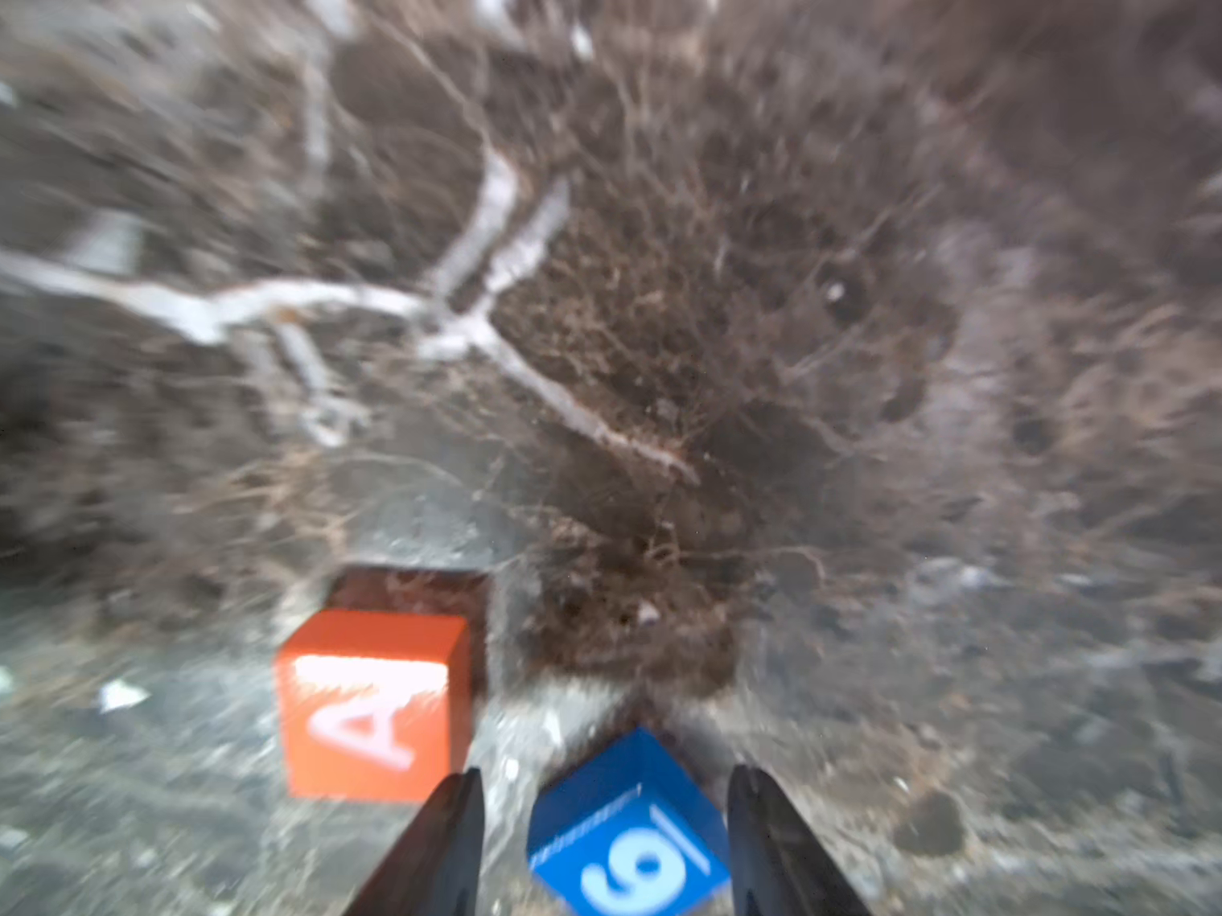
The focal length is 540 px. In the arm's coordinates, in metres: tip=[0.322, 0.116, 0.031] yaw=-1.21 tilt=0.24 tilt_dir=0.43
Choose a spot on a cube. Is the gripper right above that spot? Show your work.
Cube: at (372, 710)
Where the gripper would land: (601, 765)
Error right in the image ≈ -0.040 m
Error up in the image ≈ 0.015 m
Image right, in the arm's axes = (cos(yaw), sin(yaw)) = (cos(-1.21), sin(-1.21)) = (0.353, -0.936)
Image up, in the arm's axes = (-sin(yaw), cos(yaw)) = (0.936, 0.353)
Move = error right * image right + error up * image up = -0.040 * (0.353, -0.936) + 0.015 * (0.936, 0.353) = (0.000, 0.043) m
Goal = tip + move = (0.322, 0.116) + (0.000, 0.043) = (0.322, 0.159) m
Length of the move = sqrt(0.000^2 + 0.043^2) = 0.043 m
Lined up (within 0.02 m)? 0.043 >= 0.02, so no
